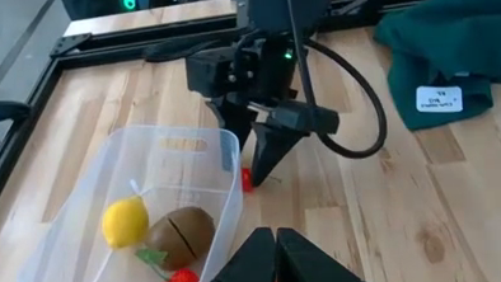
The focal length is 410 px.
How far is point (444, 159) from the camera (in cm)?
44.2
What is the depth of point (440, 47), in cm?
50.4
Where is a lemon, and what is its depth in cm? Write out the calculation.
Location: (126, 219)
Endpoints: (102, 229), (148, 216)
Apparent size = √((148 - 102)² + (229 - 216)²) = 48 px
Actual size ≈ 4.8 cm
Distance = focal length · actual size / apparent size = 410 · 4.8 / 48 = 41.0 cm
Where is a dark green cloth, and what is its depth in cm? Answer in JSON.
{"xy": [464, 40], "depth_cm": 49.8}
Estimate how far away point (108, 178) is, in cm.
49.9
